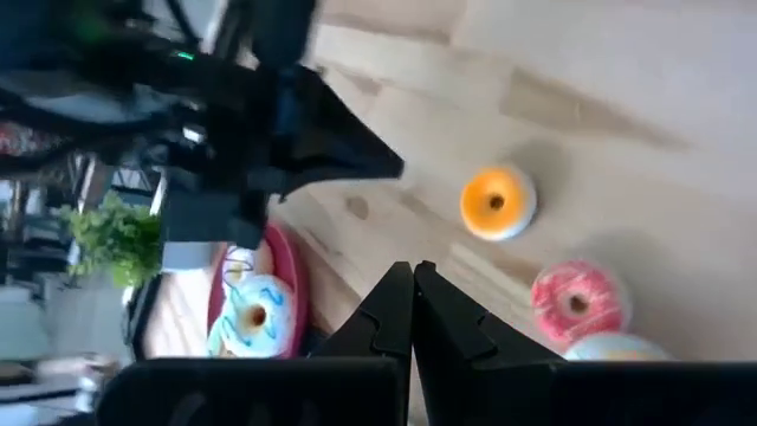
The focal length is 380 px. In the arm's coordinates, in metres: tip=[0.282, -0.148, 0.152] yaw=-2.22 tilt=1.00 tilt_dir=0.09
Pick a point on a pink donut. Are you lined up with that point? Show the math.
Pink donut: pixel (574, 301)
Spot straight below the gripper: (589, 309)
Offset right in the picture ~ -0.006 m
Offset up in the picture ~ 0.005 m
Picture right, in the arm's axes = (cos(yaw), sin(yaw)) = (cos(-2.22), sin(-2.22)) = (-0.605, -0.797)
Picture up, in the arm's axes = (-sin(yaw), cos(yaw)) = (0.797, -0.605)
Move = offset right * picture right + offset up * picture up = -0.006 * (-0.605, -0.797) + 0.005 * (0.797, -0.605) = (0.008, 0.002) m
Target = tip + move = (0.282, -0.148) + (0.008, 0.002) = (0.290, -0.146) m
Length of the move = sqrt(0.008**2 + 0.002**2) = 0.008 m
Lined up (within 0.02 m)? 0.008 < 0.02, so yes
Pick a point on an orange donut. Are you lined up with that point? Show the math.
Orange donut: pixel (497, 202)
Spot straight below the gripper: (589, 309)
Offset right in the picture ~ -0.046 m
Offset up in the picture ~ 0.072 m
Picture right, in the arm's axes = (cos(yaw), sin(yaw)) = (cos(-2.22), sin(-2.22)) = (-0.605, -0.797)
Picture up, in the arm's axes = (-sin(yaw), cos(yaw)) = (0.797, -0.605)
Move = offset right * picture right + offset up * picture up = -0.046 * (-0.605, -0.797) + 0.072 * (0.797, -0.605) = (0.085, -0.007) m
Target = tip + move = (0.282, -0.148) + (0.085, -0.007) = (0.367, -0.155) m
Length of the move = sqrt(0.085**2 + (-0.007)**2) = 0.085 m
Lined up (within 0.02 m)? 0.085 >= 0.02, so no
